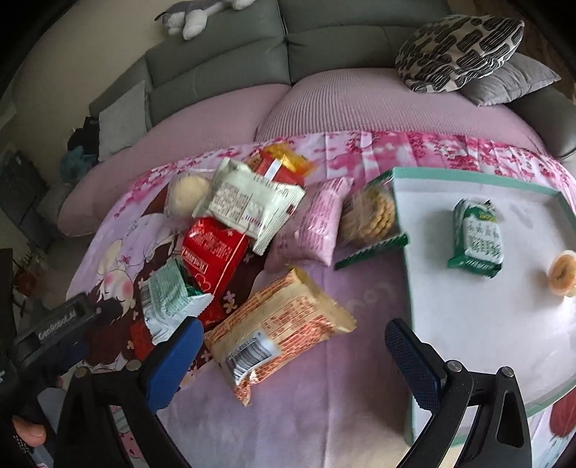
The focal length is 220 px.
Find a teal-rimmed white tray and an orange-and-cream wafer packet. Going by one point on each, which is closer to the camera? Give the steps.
Teal-rimmed white tray: pixel (475, 180), depth ~ 17.0 cm
Orange-and-cream wafer packet: pixel (279, 333), depth ~ 12.9 cm
Compare the depths: 12.9 < 17.0
Answer: orange-and-cream wafer packet
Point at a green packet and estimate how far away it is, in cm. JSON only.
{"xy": [477, 239], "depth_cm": 13.0}
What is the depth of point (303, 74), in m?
0.668
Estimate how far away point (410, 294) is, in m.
0.124
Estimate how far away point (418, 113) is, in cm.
30.0
